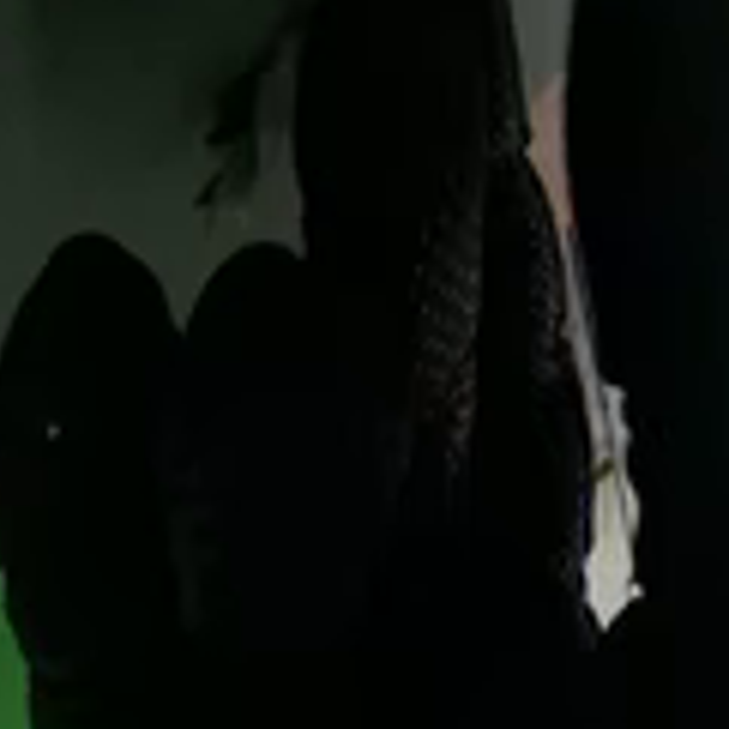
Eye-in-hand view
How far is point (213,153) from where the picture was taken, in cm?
16.0 cm

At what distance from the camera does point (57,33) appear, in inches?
4.1 in

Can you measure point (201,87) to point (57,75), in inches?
1.2 in

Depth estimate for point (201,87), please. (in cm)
13.5 cm

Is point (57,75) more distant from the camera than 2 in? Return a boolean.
true

